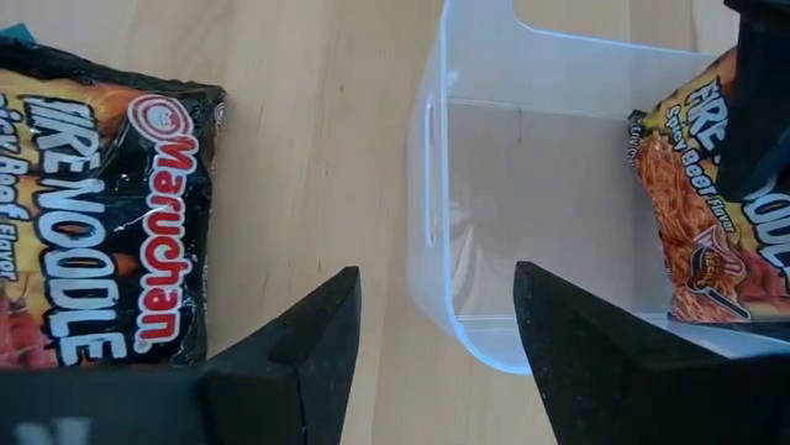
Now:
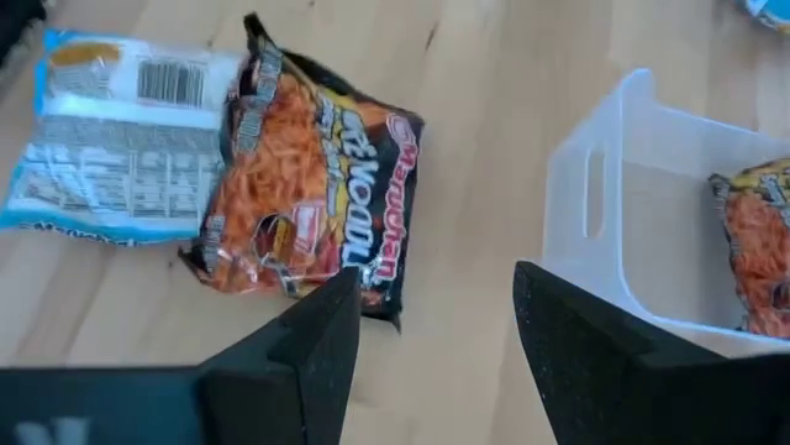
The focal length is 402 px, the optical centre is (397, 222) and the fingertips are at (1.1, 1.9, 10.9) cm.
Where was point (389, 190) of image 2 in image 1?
[150, 212]
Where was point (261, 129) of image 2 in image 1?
out of view
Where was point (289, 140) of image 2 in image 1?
out of view
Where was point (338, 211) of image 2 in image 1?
[24, 268]
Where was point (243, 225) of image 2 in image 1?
out of view
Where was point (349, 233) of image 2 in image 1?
[62, 294]
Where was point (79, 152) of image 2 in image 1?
out of view
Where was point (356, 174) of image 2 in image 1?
[53, 205]
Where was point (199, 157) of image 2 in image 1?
out of view
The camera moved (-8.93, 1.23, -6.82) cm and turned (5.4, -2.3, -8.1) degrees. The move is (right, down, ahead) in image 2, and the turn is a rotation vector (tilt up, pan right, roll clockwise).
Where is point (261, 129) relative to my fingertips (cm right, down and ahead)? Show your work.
Same point in image 1: out of view, so can't triangulate
Depth ≈ 18.8 cm
Right of the camera = (x − centre x) × depth / focal length = (261 − 397) × 18.8 / 402 = -6.4 cm
Down from the camera = (y − centre y) × depth / focal length = (129 − 222) × 18.8 / 402 = -4.3 cm
From the fingertips = (right, down, depth) − fingertips = (-6.4, -4.3, 18.8) − (1.1, 1.9, 10.9) = (-7.5, -6.2, 7.9) cm
Would closing now pinch that exact spot? no
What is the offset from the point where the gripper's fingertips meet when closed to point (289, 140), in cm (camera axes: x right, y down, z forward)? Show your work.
Same point in image 1: out of view, so can't triangulate
Depth ≈ 19.3 cm
Right of the camera = (x − centre x) × depth / focal length = (289 − 397) × 19.3 / 402 = -5.2 cm
Down from the camera = (y − centre y) × depth / focal length = (140 − 222) × 19.3 / 402 = -3.9 cm
From the fingertips = (right, down, depth) − fingertips = (-5.2, -3.9, 19.3) − (1.1, 1.9, 10.9) = (-6.3, -5.8, 8.4) cm
Would closing now pinch that exact spot? no
